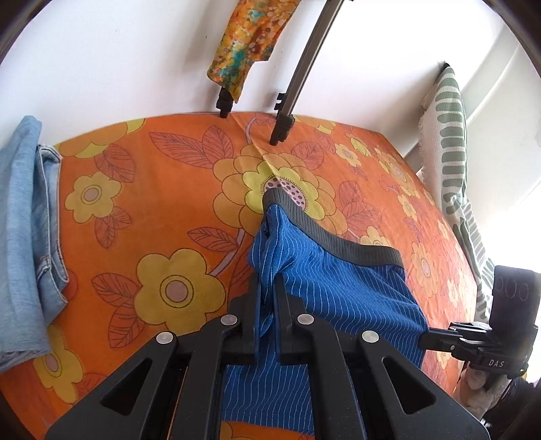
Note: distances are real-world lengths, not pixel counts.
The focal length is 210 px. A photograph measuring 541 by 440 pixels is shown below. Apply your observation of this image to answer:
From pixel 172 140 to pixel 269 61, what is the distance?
189 millimetres

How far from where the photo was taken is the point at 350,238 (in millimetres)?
247

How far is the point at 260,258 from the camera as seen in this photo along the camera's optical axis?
0.387 feet

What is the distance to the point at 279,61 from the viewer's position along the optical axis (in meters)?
0.251

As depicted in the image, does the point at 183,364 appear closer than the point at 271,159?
Yes

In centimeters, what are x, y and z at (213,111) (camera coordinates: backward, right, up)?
(-28.8, -8.4, 17.9)

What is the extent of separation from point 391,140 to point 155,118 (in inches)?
32.73

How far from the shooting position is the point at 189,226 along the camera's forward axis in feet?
0.591

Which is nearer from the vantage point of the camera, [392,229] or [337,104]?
[392,229]

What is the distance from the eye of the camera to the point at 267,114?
0.340 meters

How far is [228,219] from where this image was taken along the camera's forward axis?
19.8 centimetres

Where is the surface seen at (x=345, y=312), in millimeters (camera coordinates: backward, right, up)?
(-135, 58, -64)

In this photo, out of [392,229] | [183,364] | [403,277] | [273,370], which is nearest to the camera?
[183,364]

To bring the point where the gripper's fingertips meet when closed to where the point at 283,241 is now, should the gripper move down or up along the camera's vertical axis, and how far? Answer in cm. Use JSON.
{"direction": "up", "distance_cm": 2.4}

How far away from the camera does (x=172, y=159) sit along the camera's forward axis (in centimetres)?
21.2

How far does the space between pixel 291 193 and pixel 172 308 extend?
0.182m

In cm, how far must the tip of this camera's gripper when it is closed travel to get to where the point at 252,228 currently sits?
8.0

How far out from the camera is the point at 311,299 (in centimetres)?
13.4

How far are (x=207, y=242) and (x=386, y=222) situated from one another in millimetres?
278

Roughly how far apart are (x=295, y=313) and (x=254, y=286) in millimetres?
27

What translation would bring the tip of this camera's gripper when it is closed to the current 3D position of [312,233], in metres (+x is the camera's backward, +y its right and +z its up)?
(-0.057, 0.042, 0.027)

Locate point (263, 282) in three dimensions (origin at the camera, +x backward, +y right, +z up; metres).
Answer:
(-0.108, -0.002, -0.031)

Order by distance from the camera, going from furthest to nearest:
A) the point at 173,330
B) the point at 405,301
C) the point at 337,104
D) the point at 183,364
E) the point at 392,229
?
the point at 337,104 → the point at 392,229 → the point at 405,301 → the point at 173,330 → the point at 183,364

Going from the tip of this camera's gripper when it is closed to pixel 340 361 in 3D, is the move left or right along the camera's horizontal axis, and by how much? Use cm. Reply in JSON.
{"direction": "right", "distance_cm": 2.3}

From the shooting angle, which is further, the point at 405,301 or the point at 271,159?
the point at 271,159

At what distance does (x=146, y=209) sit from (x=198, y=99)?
190 mm

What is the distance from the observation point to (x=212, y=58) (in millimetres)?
205
